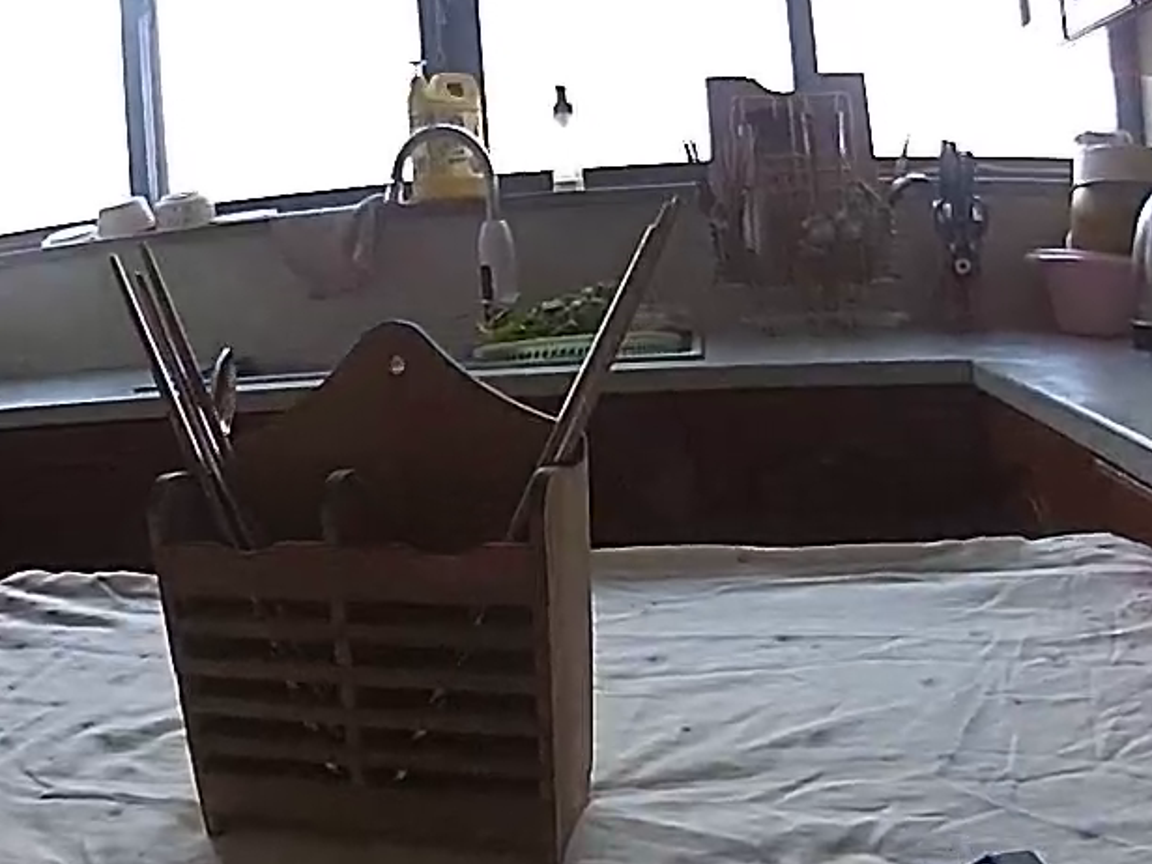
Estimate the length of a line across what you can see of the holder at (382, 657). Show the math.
True size ≈ 18.8 cm
Edges: (371, 335), (371, 836)
Apparent size = 836 - 335 = 501 px
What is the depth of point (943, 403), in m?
1.341
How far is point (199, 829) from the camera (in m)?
0.427
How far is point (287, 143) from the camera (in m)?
2.211
